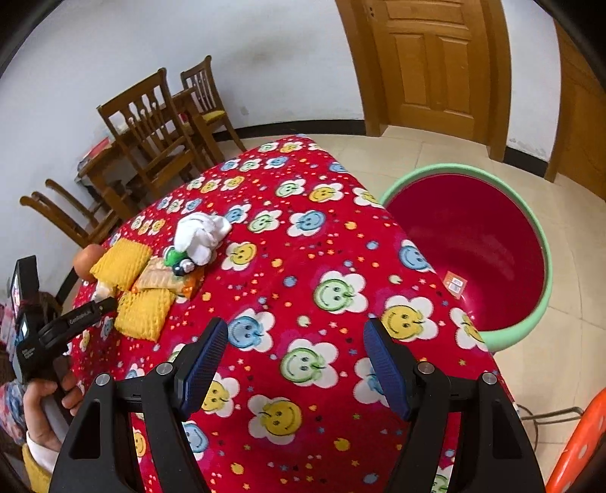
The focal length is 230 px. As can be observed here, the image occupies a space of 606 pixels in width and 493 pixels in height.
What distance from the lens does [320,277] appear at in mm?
182

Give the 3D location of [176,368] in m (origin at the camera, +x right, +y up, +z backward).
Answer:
(-0.044, -0.040, -0.071)

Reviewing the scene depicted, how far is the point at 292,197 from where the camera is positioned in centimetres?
26.1

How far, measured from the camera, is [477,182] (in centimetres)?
24.0

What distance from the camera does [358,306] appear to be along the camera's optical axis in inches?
6.27

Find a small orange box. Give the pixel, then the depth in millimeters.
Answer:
(456, 283), 355 millimeters

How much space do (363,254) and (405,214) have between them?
0.557ft

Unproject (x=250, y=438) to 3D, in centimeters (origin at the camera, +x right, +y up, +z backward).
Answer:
(-3.1, -11.7, -11.9)

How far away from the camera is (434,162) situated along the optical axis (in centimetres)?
109.5

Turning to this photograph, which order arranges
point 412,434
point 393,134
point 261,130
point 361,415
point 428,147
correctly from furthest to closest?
1. point 261,130
2. point 393,134
3. point 428,147
4. point 361,415
5. point 412,434

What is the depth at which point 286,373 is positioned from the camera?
14.2 centimetres

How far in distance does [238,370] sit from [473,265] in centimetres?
40.7

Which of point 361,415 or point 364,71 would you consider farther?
point 364,71

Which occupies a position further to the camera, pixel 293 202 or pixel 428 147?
pixel 428 147

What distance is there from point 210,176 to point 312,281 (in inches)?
11.95

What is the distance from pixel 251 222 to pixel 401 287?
0.170 metres

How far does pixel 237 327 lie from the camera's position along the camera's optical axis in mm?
175

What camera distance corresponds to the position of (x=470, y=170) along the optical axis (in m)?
0.236
